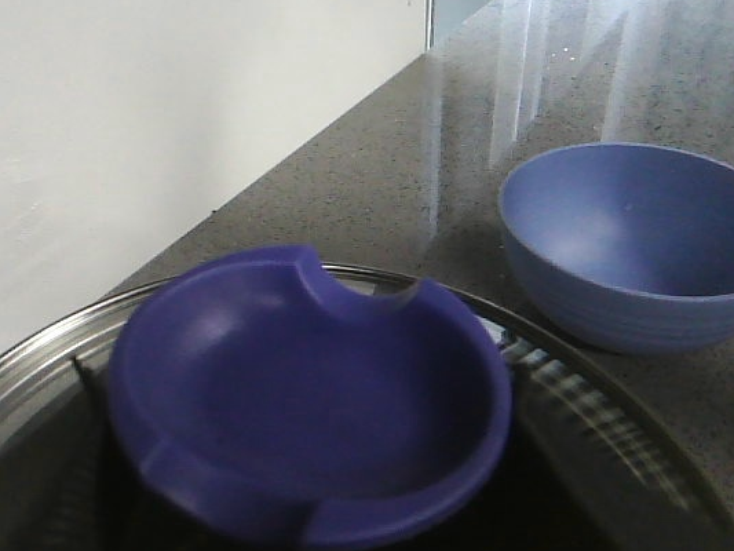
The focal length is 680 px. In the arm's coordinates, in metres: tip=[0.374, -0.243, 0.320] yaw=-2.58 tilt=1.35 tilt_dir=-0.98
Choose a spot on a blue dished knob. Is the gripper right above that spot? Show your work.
Blue dished knob: at (309, 404)
Going straight down, the gripper lands at: (305, 403)
Gap right in the picture ≈ 0.001 m
Gap up in the picture ≈ -0.009 m
Picture right, in the arm's axes = (cos(yaw), sin(yaw)) = (cos(-2.58), sin(-2.58)) = (-0.846, -0.533)
Picture up, in the arm's axes = (-sin(yaw), cos(yaw)) = (0.533, -0.846)
Move = gap right · picture right + gap up · picture up = 0.001 · (-0.846, -0.533) + (-0.009) · (0.533, -0.846) = (-0.006, 0.007) m
Goal = tip + move = (0.374, -0.243) + (-0.006, 0.007) = (0.368, -0.236) m
Distance to move = √((-0.006)² + 0.007²) = 0.009 m
Lined up (within 0.02 m)? 0.009 < 0.02, so yes
